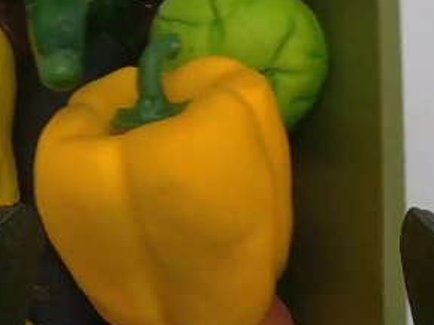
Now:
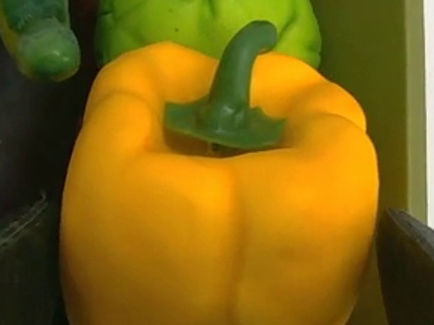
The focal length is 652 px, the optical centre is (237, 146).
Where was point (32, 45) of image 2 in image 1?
[45, 66]
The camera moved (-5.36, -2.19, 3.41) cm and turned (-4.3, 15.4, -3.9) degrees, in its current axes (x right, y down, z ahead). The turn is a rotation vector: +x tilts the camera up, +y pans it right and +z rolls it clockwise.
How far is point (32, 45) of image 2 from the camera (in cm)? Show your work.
Match in image 1: (45, 66)
Lens distortion: small
Without the rotation = (45, 66) rotated by (4.3, -15.4, 3.9) degrees = (-163, -20)
Parallax in x = -163 - 32 = -195 px
Pixels from centre = -163 - 237 = -400 px
Depth = (focal length * move right - pixels from centre * move ahead) / parallax = (652 * (-5.36) - (-400) * 3.41) / (-195) = (-3494.72 - (-1364)) / (-195) = -2130.72 / (-195) = 10.9 cm
